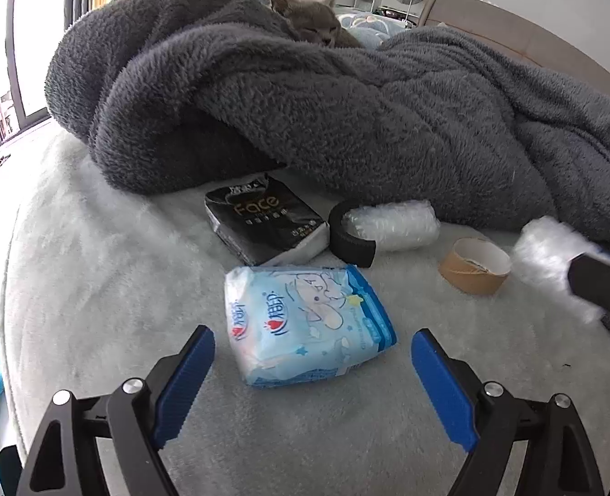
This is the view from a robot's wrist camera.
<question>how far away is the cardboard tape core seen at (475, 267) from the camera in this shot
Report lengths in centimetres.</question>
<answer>roughly 15.5 centimetres</answer>
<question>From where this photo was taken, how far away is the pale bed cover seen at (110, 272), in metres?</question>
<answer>roughly 0.131 metres</answer>
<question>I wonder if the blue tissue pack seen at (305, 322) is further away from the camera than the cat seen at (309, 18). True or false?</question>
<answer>false</answer>
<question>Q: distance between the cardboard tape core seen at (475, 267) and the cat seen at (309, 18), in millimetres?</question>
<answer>roughly 359 millimetres</answer>
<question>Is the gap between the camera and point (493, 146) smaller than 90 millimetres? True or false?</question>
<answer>false</answer>
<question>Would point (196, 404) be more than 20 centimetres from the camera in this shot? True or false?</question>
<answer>false</answer>
